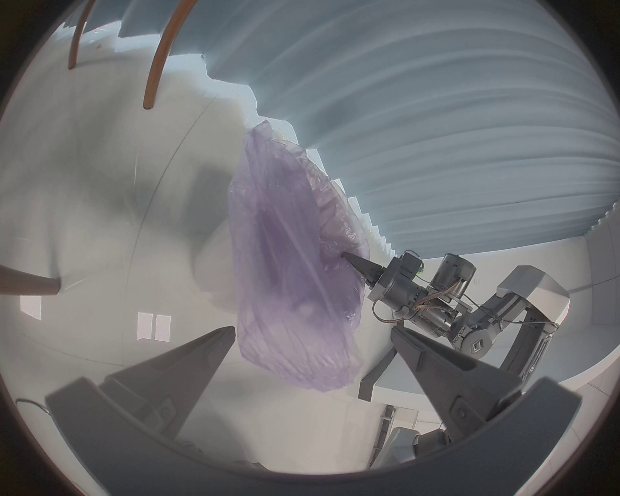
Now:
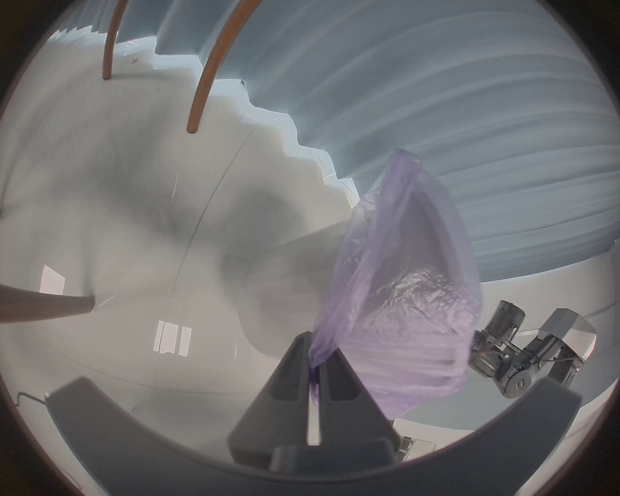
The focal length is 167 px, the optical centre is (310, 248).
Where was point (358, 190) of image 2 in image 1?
[323, 160]
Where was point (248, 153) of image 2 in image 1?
[204, 125]
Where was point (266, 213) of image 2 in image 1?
[223, 184]
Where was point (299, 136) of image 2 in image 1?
[259, 106]
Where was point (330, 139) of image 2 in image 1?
[291, 109]
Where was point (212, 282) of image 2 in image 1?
[169, 254]
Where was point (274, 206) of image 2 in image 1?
[231, 176]
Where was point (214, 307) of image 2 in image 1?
[172, 280]
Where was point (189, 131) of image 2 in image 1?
[145, 107]
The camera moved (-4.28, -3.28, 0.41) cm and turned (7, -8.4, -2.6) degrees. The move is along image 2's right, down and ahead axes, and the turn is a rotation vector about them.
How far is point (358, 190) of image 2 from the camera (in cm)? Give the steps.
In image 1: (323, 160)
Lens distortion: too large to triangulate
Estimated depth ≈ 72.4 cm
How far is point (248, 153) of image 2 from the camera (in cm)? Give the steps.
In image 1: (204, 125)
Lens distortion: too large to triangulate
Estimated depth ≈ 40.1 cm
